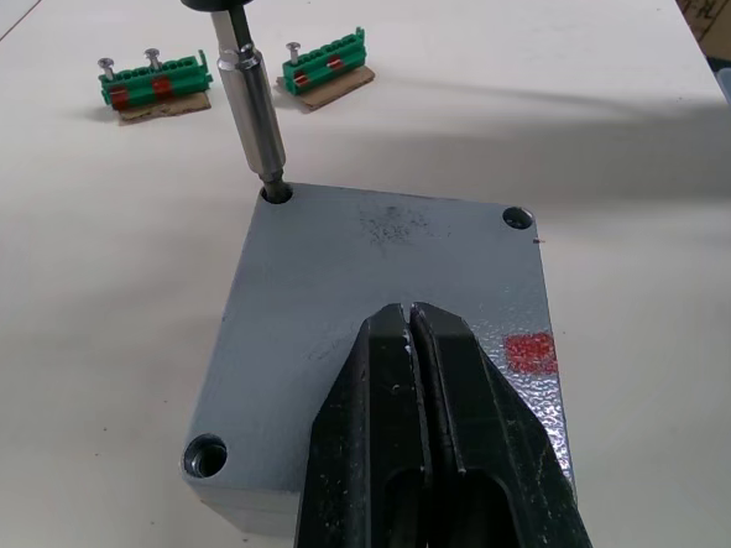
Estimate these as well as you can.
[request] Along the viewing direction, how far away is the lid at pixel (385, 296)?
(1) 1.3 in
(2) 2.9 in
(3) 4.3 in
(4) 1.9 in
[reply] (3)
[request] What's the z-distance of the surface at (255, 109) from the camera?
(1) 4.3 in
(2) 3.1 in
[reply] (1)
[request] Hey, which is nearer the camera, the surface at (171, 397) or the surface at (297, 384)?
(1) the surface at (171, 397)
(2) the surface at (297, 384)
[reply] (2)
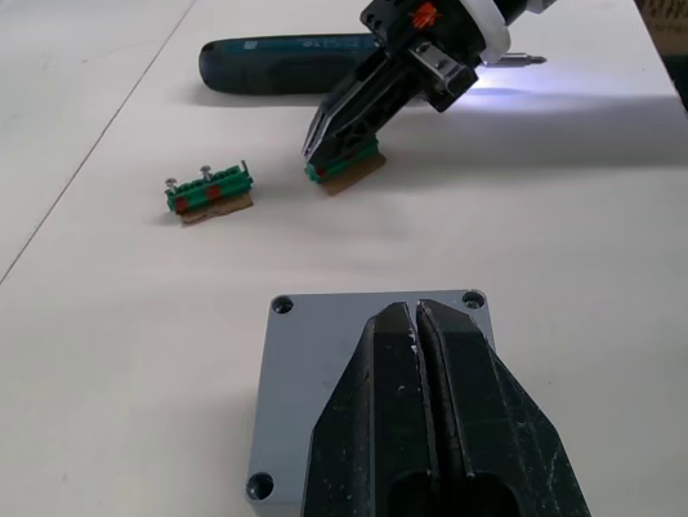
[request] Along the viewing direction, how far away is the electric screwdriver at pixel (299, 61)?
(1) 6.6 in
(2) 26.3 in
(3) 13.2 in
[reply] (3)
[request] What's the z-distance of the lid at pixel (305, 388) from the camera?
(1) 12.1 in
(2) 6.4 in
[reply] (2)
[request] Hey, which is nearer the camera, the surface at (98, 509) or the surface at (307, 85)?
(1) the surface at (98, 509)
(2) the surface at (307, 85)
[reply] (1)
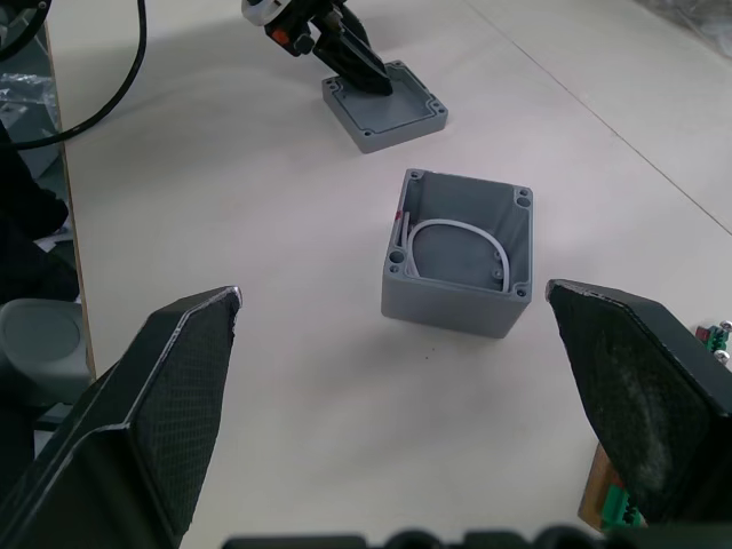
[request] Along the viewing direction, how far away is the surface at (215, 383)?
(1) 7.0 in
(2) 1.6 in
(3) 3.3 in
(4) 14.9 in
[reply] (3)
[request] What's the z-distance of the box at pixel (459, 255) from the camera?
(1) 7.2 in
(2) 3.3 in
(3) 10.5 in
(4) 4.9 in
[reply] (3)
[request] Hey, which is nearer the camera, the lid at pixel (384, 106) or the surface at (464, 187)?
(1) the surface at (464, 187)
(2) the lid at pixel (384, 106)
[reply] (1)
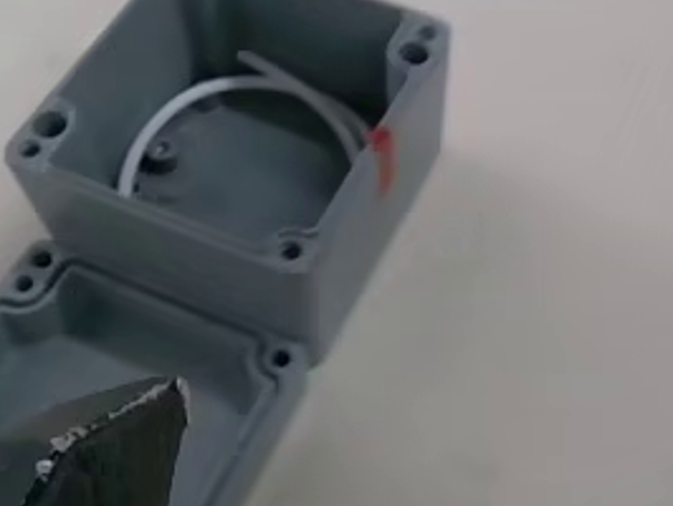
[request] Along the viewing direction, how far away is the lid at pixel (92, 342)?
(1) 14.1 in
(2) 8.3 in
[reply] (2)
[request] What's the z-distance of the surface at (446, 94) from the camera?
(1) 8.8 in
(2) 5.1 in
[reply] (1)
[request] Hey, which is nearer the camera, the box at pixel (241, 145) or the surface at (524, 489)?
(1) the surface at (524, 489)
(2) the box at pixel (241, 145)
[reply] (1)
